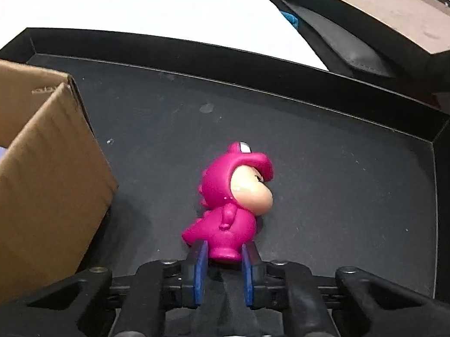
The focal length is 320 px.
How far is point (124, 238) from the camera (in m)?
0.19
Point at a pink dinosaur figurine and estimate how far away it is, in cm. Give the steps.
Location: (234, 191)
Edges: (200, 185), (255, 216)
Apparent span = √((255 - 200)² + (216 - 185)²) = 63 px
Actual span ≈ 3.0 cm
Distance = focal length · actual span / apparent span = 320 · 3.0 / 63 = 15.2 cm
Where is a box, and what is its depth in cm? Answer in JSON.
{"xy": [30, 225], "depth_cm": 11.2}
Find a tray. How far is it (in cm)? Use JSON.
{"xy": [368, 190], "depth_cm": 21.3}
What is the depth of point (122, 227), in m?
0.19
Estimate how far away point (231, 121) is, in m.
0.24
